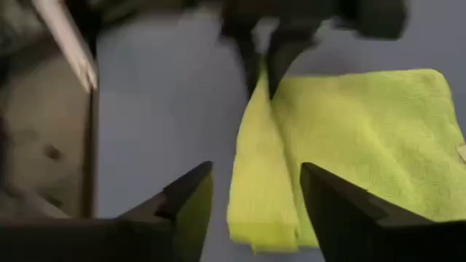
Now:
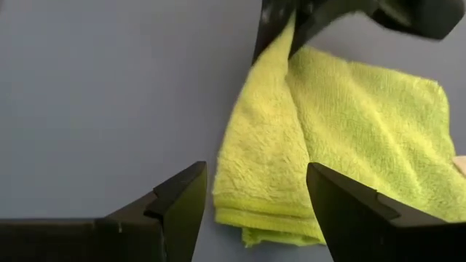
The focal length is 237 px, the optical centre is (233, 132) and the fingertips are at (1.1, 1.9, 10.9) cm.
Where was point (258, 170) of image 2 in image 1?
[254, 198]
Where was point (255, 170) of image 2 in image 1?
[253, 198]
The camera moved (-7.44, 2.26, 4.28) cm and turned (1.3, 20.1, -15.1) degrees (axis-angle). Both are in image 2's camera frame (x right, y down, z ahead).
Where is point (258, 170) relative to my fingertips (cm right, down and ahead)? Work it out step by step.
Match in image 1: (254, 198)
Lens distortion: small
With the camera's turn undone = (254, 198) rotated by (-1.3, -20.1, 15.1) degrees = (150, 199)
Shift in x = 150 − 258 = -108 px
Pixels from centre = 150 − 233 = -83 px
Depth = (focal length × move right − pixels from centre × move ahead) ÷ shift = (237 × (-7.44) − (-83) × 4.28) ÷ (-108) = (-1763.28 − (-355.24)) ÷ (-108) = -1408.04 ÷ (-108) = 13.0 cm
Right of the camera = (x − centre x) × depth ÷ focal length = (258 − 233) × 13.0 ÷ 237 = 1.4 cm
Down from the camera = (y − centre y) × depth ÷ focal length = (170 − 132) × 13.0 ÷ 237 = 2.1 cm
Offset = (right, down, depth) − fingertips = (1.4, 2.1, 13.0) − (1.1, 1.9, 10.9) = (0.3, 0.2, 2.1) cm
Between the fingers? no
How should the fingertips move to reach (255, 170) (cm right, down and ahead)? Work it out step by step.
Match in image 1: (253, 198)
Lens distortion: small
With the camera's turn undone = (253, 198) rotated by (-1.3, -20.1, 15.1) degrees = (149, 199)
Shift in x = 149 − 255 = -106 px
Pixels from centre = 149 − 233 = -84 px
Depth = (focal length × move right − pixels from centre × move ahead) ÷ shift = (237 × (-7.44) − (-84) × 4.28) ÷ (-106) = (-1763.28 − (-359.52)) ÷ (-106) = -1403.76 ÷ (-106) = 13.2 cm
Right of the camera = (x − centre x) × depth ÷ focal length = (255 − 233) × 13.2 ÷ 237 = 1.2 cm
Down from the camera = (y − centre y) × depth ÷ focal length = (170 − 132) × 13.2 ÷ 237 = 2.1 cm
Offset = (right, down, depth) − fingertips = (1.2, 2.1, 13.2) − (1.1, 1.9, 10.9) = (0.1, 0.2, 2.3) cm
Between the fingers? no
